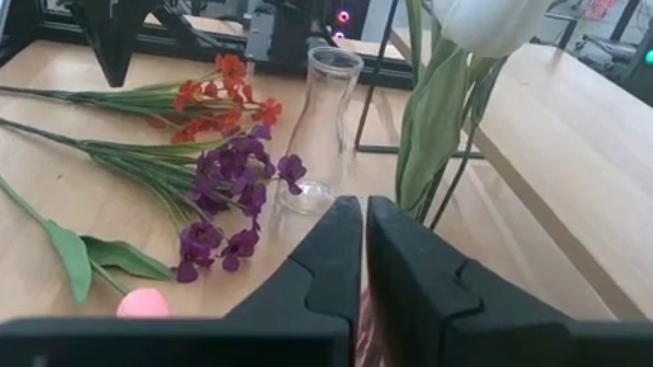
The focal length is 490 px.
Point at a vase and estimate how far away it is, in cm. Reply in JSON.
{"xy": [334, 66], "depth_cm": 39.5}
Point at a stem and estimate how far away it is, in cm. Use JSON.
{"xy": [20, 202], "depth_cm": 38.9}
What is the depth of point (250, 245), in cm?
37.8
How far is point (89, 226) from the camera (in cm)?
38.3
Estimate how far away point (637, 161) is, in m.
0.328
